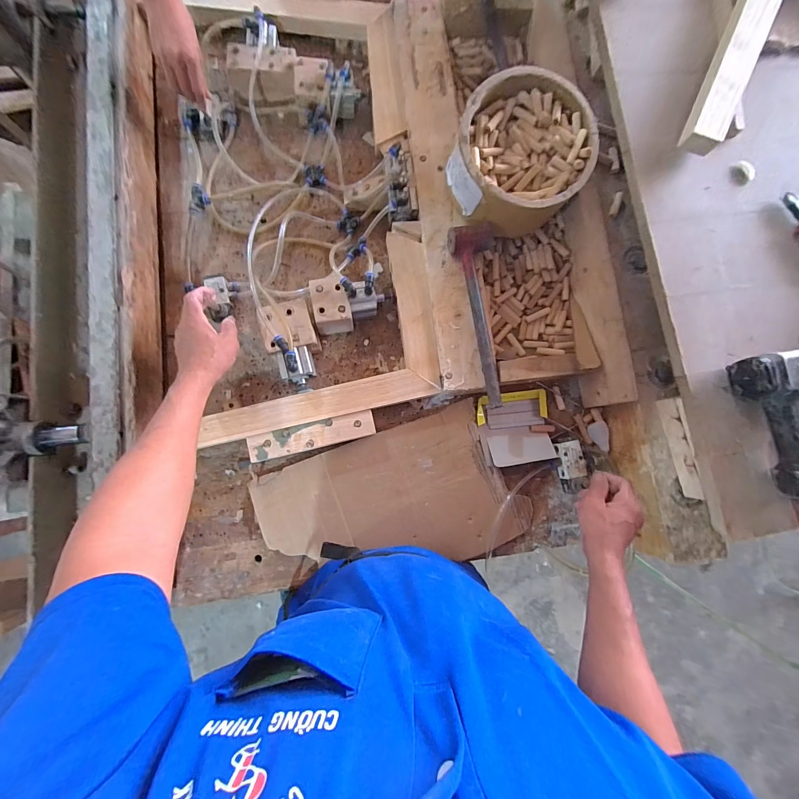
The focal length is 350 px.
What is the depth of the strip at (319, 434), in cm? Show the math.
Opposite edges: (248, 452), (374, 420)
True span across the line of sight ≈ 22.0 cm
Span in pixels = √((374 - 248)² + (452 - 420)²) = 130 px
Depth = focal length × true span / span in pixels = 350 × 22.0 / 130 = 59.2 cm
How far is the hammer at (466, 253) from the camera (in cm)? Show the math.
Opposite edges: (476, 224), (488, 404)
True span across the line of sight ≈ 30.4 cm
Span in pixels = √((488 - 476)² + (404 - 224)²) = 180 px
Depth = focal length × true span / span in pixels = 350 × 30.4 / 180 = 59.1 cm
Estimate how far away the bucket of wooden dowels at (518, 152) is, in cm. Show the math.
Opposite edges: (523, 64), (523, 235)
True span across the line of sight ≈ 29.1 cm
Span in pixels = 235 - 64 = 171 px
Depth = focal length × true span / span in pixels = 350 × 29.1 / 171 = 59.6 cm
